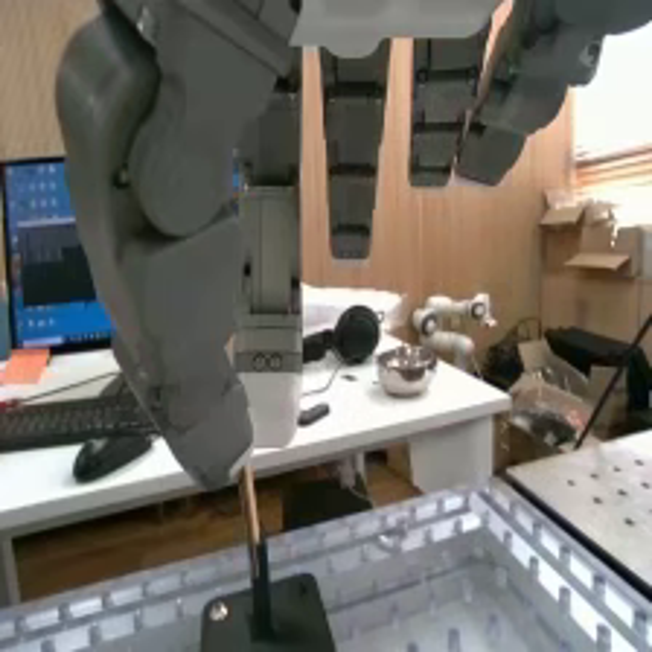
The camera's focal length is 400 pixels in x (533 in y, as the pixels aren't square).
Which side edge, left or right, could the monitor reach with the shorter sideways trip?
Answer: Left.
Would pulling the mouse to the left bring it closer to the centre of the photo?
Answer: No.
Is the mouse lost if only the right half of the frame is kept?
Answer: Yes.
